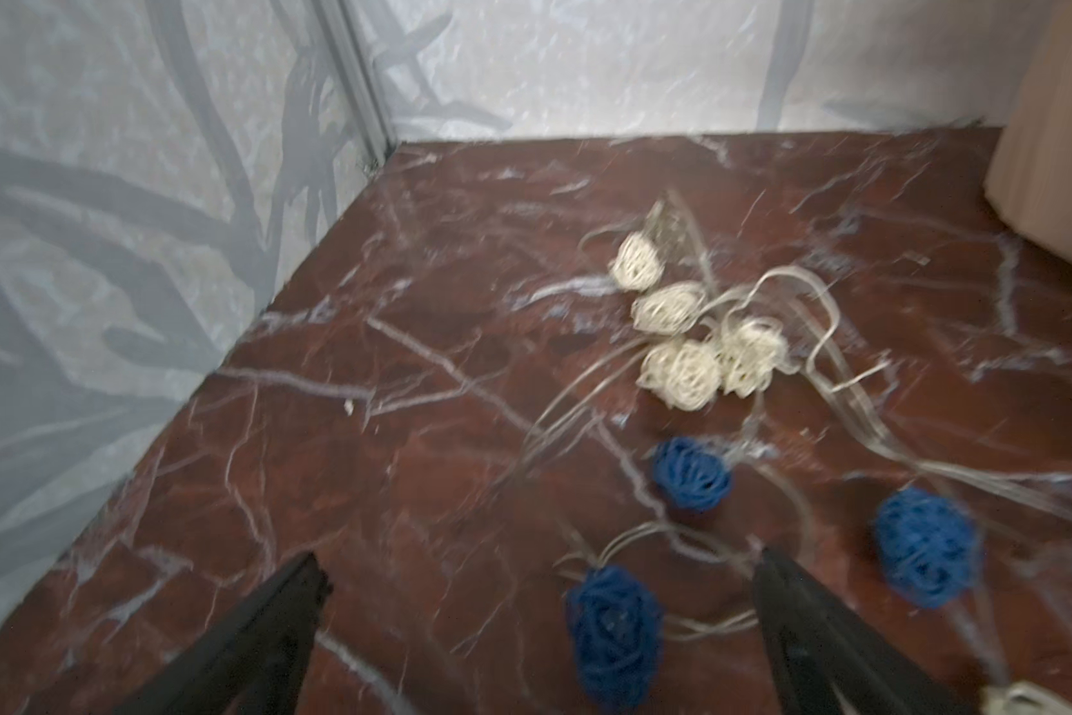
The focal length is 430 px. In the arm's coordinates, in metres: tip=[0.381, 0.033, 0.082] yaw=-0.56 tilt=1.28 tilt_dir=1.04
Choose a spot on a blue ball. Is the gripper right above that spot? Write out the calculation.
Blue ball: pixel (924, 530)
Going straight down, the gripper lands at: (558, 653)
Gap right in the picture ≈ 0.117 m
Gap up in the picture ≈ 0.022 m
Picture right, in the arm's axes = (cos(yaw), sin(yaw)) = (cos(-0.56), sin(-0.56)) = (0.847, -0.531)
Picture up, in the arm's axes = (-sin(yaw), cos(yaw)) = (0.531, 0.847)
Move = gap right × picture right + gap up × picture up = 0.117 × (0.847, -0.531) + 0.022 × (0.531, 0.847) = (0.111, -0.043) m
Goal = tip + move = (0.381, 0.033) + (0.111, -0.043) = (0.492, -0.010) m
Length of the move = √(0.111² + (-0.043)²) = 0.119 m
Lined up (within 0.02 m)? 0.119 ≥ 0.02, so no
